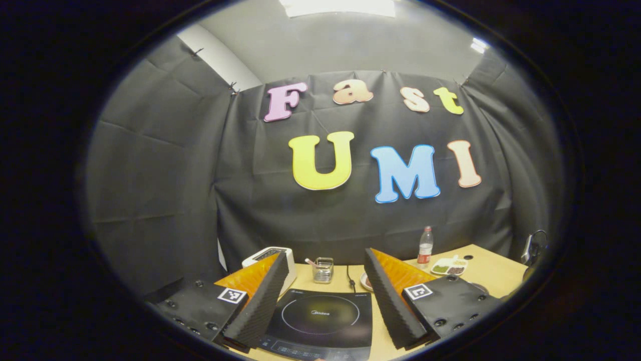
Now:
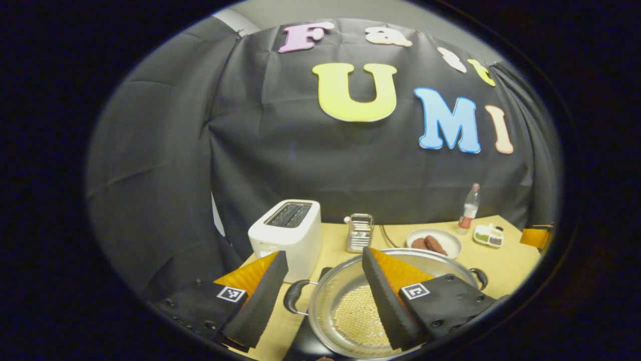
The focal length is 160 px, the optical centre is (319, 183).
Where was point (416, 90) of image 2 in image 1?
[373, 151]
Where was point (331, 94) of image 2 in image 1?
[301, 168]
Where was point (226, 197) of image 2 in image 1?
[228, 242]
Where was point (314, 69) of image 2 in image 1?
[290, 143]
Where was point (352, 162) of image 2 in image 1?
[319, 219]
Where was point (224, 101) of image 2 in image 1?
[225, 166]
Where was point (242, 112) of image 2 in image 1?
[240, 179]
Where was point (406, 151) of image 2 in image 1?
[365, 207]
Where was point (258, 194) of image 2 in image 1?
[252, 241]
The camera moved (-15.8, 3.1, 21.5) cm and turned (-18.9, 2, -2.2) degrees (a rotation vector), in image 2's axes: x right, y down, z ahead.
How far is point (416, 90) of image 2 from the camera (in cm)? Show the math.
Match in image 1: (373, 151)
Lens distortion: too large to triangulate
Depth by eye ≈ 49.2 cm
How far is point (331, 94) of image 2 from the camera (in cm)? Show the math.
Match in image 1: (301, 168)
Lens distortion: too large to triangulate
Depth by eye ≈ 54.7 cm
